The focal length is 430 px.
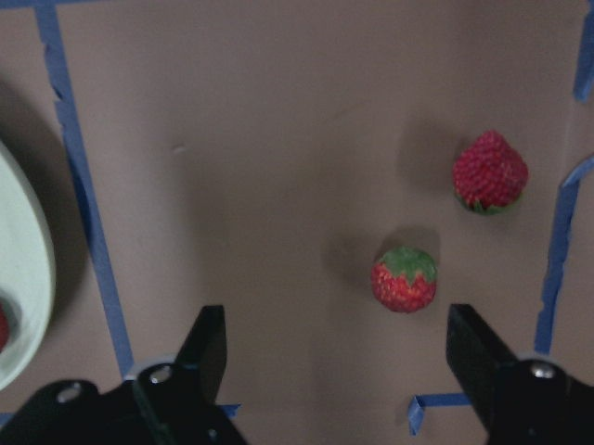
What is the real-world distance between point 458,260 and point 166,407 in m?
0.174

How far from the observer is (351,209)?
21.6 cm

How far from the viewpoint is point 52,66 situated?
0.638 feet

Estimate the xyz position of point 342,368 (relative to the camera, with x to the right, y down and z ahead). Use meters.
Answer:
(0.022, 0.086, 0.251)

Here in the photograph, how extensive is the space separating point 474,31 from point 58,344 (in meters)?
0.269

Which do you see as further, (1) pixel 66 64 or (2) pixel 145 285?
(2) pixel 145 285

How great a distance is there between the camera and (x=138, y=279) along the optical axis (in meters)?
0.232

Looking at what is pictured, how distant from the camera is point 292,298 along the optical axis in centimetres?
23.5

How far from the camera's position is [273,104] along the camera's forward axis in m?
0.199

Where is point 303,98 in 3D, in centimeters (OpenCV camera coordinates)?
(0.0, -5.6, 19.8)

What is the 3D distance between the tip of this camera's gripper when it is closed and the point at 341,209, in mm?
73

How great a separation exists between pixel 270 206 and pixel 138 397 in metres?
0.129

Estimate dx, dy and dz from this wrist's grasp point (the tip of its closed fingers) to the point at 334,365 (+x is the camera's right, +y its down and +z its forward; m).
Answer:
(0.006, 0.045, 0.091)

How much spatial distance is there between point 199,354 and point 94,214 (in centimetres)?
13.4

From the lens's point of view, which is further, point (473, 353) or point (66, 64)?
point (66, 64)

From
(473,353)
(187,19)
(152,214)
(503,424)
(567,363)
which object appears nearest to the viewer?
(503,424)

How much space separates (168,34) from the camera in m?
0.189

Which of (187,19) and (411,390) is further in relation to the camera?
(411,390)

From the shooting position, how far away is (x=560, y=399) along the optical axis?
95 millimetres

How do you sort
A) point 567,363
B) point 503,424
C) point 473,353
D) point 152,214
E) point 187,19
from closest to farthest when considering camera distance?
point 503,424 → point 473,353 → point 187,19 → point 152,214 → point 567,363

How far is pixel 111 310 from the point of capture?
0.781ft

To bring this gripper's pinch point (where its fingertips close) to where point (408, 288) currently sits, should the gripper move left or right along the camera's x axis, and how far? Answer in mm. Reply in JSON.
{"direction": "right", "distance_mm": 37}

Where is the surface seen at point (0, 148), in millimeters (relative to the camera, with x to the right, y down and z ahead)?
(-130, -31, 185)

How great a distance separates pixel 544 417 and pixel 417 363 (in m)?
0.169

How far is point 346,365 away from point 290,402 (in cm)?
4.3

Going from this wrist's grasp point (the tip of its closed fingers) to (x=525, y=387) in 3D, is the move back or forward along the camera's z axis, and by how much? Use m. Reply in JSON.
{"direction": "back", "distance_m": 0.059}

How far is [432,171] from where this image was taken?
209mm
